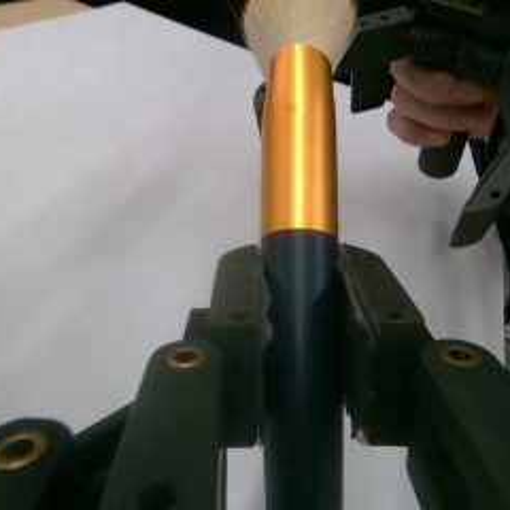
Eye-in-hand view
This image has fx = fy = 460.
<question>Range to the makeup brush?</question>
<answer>4 inches.</answer>
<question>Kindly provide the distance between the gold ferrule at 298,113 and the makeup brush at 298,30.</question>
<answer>1 inch.</answer>
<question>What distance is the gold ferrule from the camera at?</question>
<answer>4 inches.</answer>
